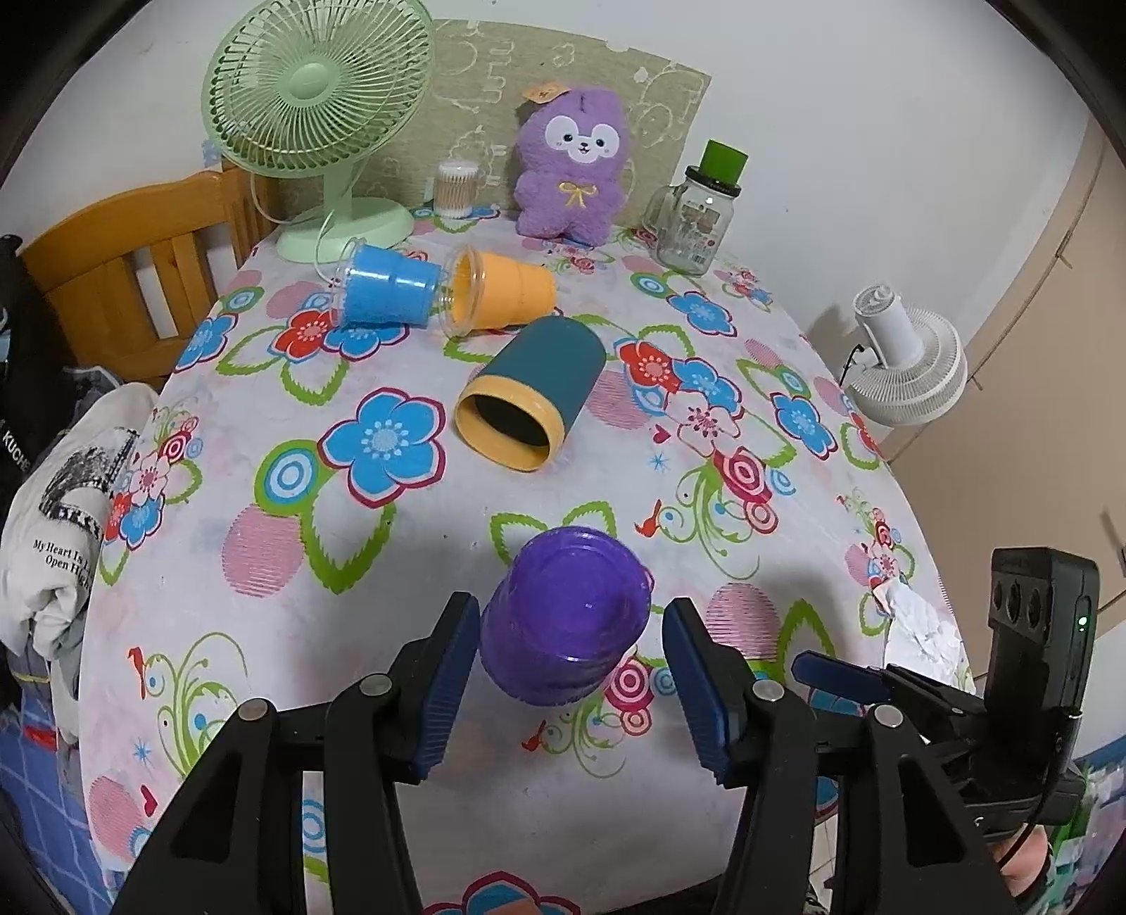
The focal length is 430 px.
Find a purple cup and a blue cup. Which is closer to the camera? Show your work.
Purple cup: pixel (571, 616), depth ~ 14.2 cm
Blue cup: pixel (388, 293), depth ~ 28.4 cm
Comparison: 14.2 < 28.4
Answer: purple cup
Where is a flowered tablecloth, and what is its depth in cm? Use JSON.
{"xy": [395, 564], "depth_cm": 21.9}
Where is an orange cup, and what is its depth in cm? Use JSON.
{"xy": [504, 293], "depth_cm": 29.9}
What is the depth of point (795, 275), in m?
0.67
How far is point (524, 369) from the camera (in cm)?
24.1
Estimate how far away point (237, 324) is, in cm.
29.4
